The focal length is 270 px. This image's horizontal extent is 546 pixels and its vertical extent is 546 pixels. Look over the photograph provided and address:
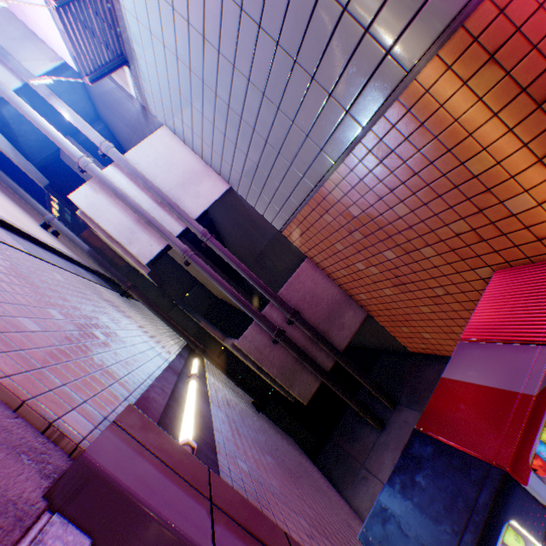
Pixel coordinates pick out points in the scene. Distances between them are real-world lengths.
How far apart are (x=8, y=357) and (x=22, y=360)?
0.07 metres

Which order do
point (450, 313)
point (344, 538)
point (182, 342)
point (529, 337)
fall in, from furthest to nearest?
point (182, 342)
point (450, 313)
point (344, 538)
point (529, 337)

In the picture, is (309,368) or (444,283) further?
(309,368)

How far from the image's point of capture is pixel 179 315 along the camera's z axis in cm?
1222

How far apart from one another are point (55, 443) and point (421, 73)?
3.65 meters

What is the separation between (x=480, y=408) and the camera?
2412 millimetres

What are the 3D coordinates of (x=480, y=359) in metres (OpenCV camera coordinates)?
(2.10, 0.87, 2.76)

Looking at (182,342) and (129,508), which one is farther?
(182,342)

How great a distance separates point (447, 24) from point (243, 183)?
14.3ft

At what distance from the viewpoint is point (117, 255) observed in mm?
14891

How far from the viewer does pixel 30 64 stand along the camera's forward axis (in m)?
5.93

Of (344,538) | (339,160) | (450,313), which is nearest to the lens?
(344,538)

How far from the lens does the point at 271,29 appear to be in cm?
306

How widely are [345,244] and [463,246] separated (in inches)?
79.6

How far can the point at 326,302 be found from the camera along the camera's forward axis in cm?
662

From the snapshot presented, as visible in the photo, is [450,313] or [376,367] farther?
[376,367]

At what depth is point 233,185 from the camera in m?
6.45

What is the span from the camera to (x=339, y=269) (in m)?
6.15

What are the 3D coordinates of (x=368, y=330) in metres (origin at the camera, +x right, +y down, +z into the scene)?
(2.68, 1.62, 7.69)

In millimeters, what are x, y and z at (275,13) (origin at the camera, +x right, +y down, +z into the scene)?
(23, -2769, 2910)

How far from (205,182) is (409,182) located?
15.1ft

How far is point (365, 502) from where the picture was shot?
5020mm

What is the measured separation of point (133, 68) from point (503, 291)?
7354 mm
